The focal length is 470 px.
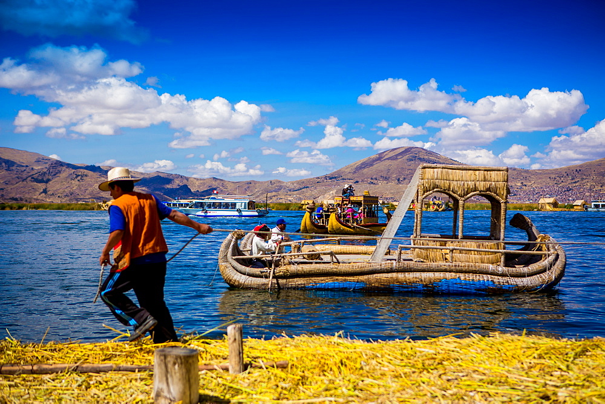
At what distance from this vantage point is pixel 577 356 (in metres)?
5.29

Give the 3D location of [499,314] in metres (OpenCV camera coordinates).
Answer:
(4.90, 2.81, 11.76)

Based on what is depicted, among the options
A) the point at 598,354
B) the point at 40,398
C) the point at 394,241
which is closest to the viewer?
the point at 40,398

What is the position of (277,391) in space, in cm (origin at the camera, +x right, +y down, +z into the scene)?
(-24, 184, 458)

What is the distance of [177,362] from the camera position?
4.21 m

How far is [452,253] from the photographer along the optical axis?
527 inches

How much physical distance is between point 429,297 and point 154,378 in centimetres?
1036

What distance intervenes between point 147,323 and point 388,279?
352 inches

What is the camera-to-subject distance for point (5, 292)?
15359 millimetres

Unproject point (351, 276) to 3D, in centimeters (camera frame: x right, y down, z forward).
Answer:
(139, 214, 1351)

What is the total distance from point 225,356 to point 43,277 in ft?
51.6

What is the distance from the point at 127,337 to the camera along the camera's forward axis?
8328 millimetres

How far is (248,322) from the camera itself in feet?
35.8

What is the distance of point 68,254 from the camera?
26594 millimetres

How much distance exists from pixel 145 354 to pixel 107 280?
956 millimetres

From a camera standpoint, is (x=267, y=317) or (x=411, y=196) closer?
(x=267, y=317)

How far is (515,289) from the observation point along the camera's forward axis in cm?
1323

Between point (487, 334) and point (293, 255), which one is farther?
point (293, 255)

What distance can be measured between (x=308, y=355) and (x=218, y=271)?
15280 millimetres

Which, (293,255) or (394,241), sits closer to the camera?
(293,255)

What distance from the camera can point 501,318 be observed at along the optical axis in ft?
37.5

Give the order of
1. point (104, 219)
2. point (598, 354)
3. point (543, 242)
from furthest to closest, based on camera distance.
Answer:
point (104, 219) → point (543, 242) → point (598, 354)

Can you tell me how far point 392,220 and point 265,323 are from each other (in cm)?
522
